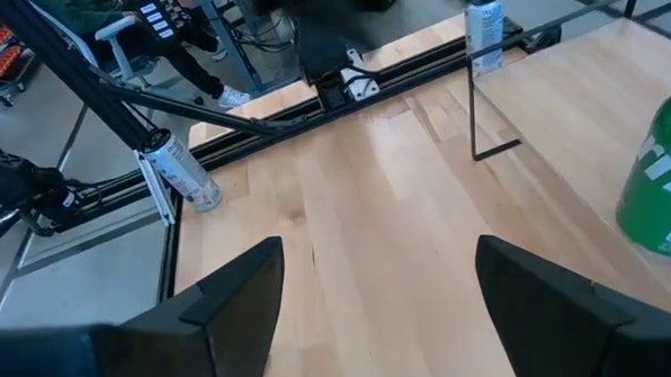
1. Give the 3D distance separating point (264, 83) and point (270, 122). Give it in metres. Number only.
1.865
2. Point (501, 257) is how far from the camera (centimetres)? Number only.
8.9
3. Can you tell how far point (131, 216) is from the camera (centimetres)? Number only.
208.0
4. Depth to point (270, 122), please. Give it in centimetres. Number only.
73.6
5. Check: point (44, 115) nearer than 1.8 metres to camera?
No
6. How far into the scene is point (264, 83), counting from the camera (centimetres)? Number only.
247.7
